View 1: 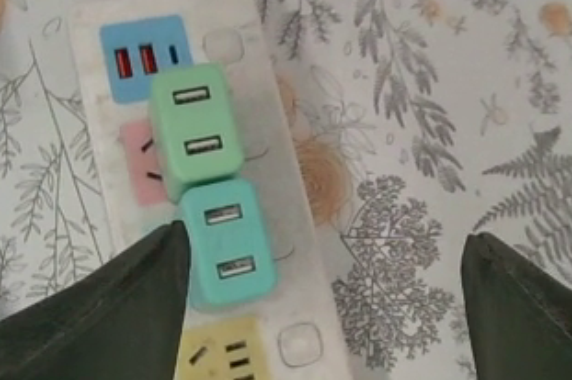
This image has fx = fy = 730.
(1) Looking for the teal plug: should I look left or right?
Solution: Left
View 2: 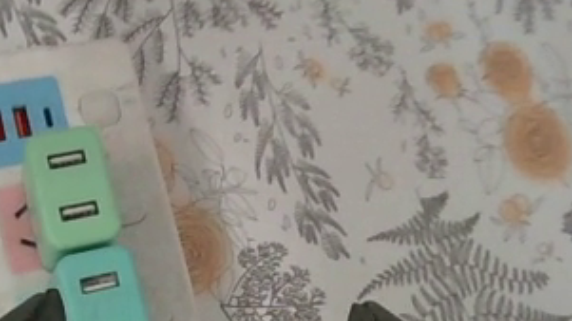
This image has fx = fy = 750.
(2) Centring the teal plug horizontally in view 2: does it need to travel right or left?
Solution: Right
